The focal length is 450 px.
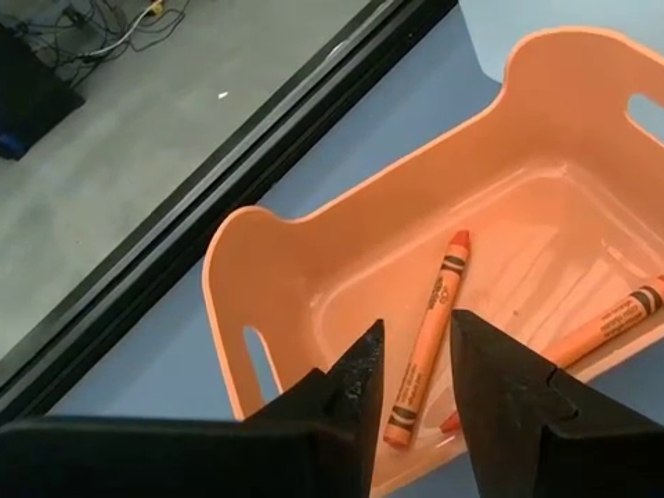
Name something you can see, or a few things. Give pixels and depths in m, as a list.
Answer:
- orange tray (280, 256): 0.174 m

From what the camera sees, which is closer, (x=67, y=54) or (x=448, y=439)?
(x=448, y=439)

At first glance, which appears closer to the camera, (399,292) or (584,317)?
(584,317)

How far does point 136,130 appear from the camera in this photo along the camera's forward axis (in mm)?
1961

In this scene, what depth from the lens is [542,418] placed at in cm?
5.7

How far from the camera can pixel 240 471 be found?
37 mm

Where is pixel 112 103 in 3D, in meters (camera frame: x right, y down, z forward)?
(-1.016, -0.679, 2.159)

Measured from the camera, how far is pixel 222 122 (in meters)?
1.765

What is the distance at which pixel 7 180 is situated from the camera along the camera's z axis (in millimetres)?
2158

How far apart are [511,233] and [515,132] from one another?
4.0 cm

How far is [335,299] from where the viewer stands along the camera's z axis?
193mm

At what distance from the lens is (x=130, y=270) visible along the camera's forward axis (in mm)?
235

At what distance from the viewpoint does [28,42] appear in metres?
2.219

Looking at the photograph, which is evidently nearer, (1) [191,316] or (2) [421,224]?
(2) [421,224]

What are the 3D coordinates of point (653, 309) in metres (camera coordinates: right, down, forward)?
(0.107, 0.020, 0.140)

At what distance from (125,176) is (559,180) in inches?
74.65

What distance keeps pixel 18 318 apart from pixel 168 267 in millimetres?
1749

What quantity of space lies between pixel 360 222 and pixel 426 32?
0.485 feet
